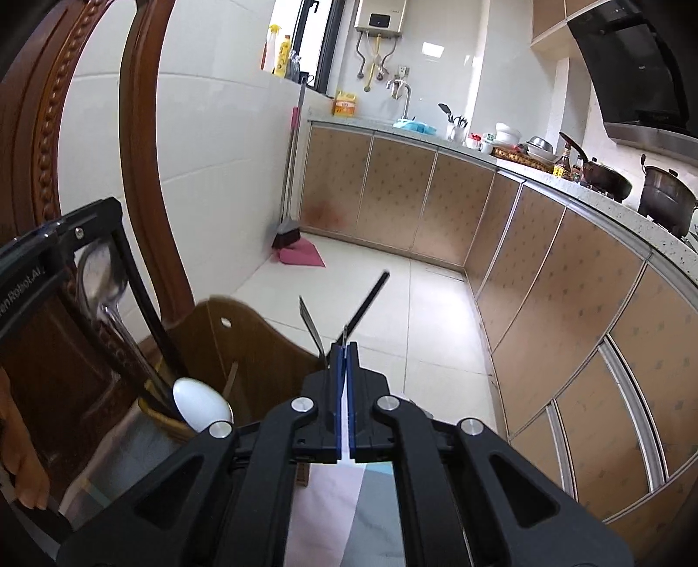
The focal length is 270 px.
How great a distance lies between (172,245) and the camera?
0.25 m

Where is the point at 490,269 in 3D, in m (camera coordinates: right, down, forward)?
(0.717, -0.070, 1.193)

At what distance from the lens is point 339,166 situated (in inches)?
59.15

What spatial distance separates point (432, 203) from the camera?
4.881 ft

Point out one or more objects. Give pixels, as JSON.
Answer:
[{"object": "thin black utensil", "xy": [368, 301]}]

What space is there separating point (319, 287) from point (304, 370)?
3.571ft

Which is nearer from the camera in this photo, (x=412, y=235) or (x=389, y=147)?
(x=389, y=147)

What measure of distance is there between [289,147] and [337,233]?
68.9 cm

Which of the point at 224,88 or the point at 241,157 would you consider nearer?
the point at 224,88

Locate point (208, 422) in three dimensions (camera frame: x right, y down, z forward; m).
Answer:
(-0.088, 0.089, 0.139)

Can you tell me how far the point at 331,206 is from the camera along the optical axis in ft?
5.41

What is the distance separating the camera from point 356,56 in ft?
4.80

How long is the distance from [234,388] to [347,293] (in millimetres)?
1096

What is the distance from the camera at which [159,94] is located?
15.96 inches

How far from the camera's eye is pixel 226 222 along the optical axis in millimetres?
915

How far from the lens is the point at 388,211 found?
62.37 inches

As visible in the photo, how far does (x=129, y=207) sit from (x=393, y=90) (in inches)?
76.05

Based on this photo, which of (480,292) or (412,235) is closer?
(480,292)
